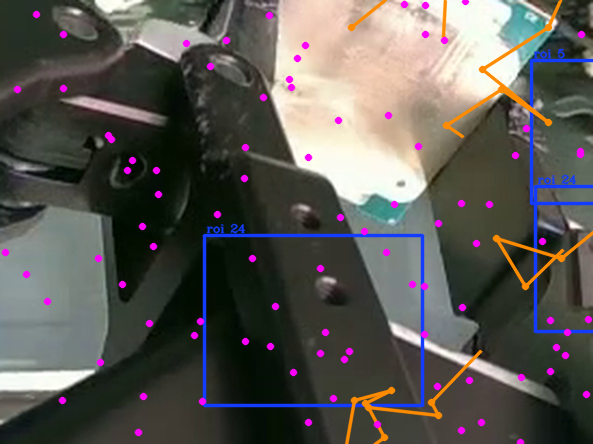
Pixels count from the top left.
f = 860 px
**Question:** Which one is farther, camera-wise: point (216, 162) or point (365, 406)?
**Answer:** point (216, 162)

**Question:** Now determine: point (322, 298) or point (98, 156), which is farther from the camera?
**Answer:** point (98, 156)

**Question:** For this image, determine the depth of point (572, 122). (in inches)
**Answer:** 12.6 inches

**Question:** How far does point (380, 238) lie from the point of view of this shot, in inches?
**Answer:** 10.8 inches

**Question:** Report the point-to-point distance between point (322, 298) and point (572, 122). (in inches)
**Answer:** 10.5 inches

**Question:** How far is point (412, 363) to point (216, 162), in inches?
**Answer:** 1.2 inches

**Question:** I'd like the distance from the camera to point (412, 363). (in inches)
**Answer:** 3.4 inches

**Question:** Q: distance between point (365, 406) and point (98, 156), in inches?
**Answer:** 2.0 inches

